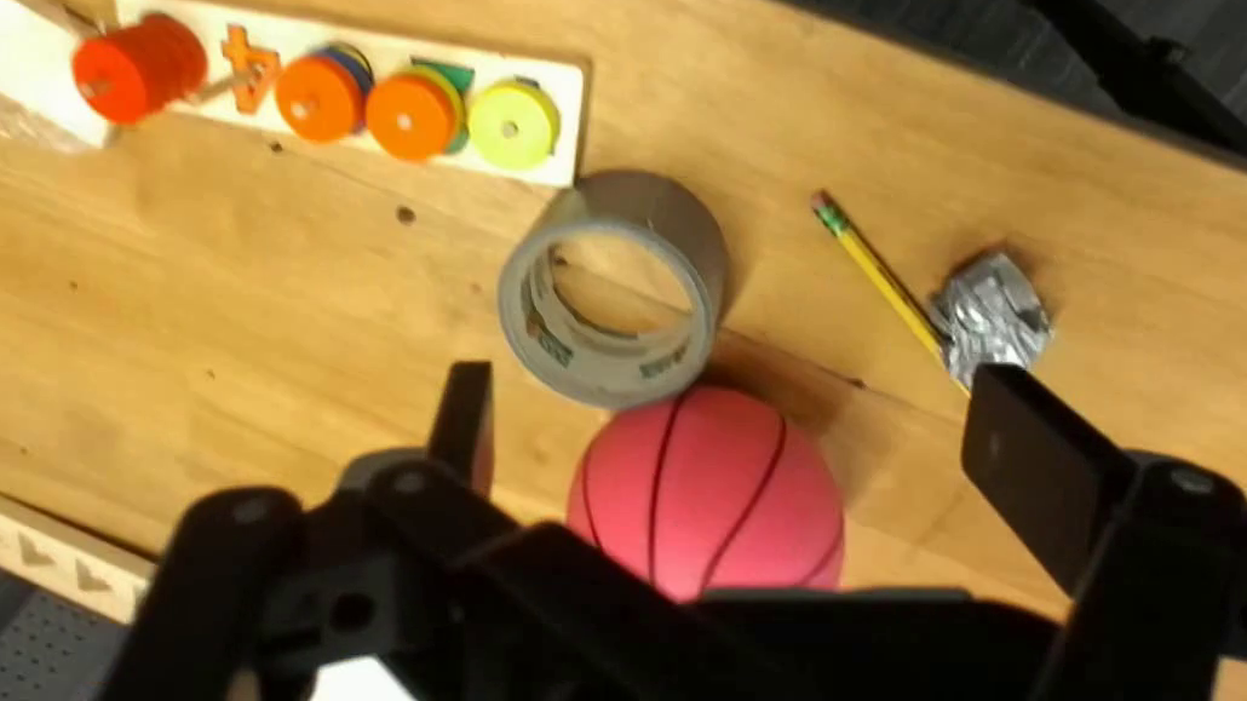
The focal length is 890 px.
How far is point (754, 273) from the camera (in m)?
0.382
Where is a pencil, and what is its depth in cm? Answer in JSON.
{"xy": [822, 206], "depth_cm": 35.2}
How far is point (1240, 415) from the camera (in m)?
0.354
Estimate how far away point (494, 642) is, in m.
0.093
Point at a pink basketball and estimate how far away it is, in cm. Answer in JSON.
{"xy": [704, 499], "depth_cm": 31.4}
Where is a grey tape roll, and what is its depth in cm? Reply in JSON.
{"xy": [613, 369], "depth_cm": 36.7}
